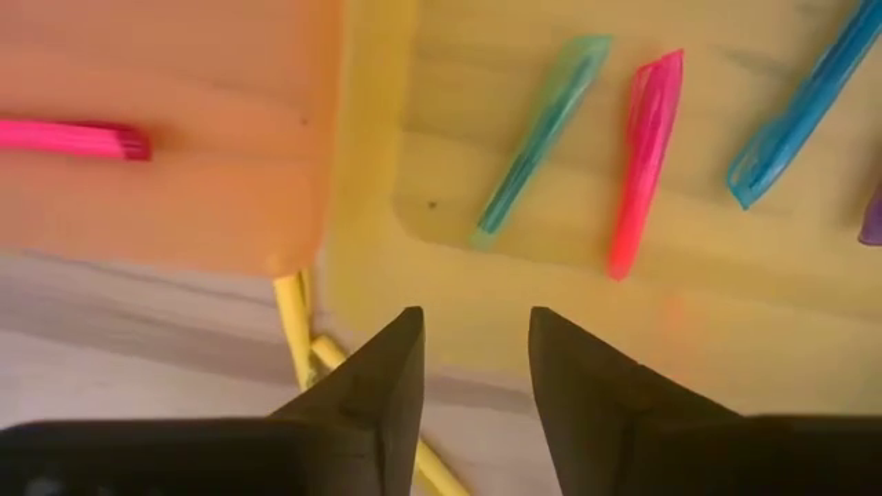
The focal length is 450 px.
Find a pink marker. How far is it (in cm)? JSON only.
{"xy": [647, 159], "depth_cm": 16.5}
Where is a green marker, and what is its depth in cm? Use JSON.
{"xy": [545, 131], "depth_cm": 17.2}
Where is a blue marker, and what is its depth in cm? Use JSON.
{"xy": [800, 110], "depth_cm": 15.6}
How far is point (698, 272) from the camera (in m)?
0.193
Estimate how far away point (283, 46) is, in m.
0.165
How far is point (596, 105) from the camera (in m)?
0.167
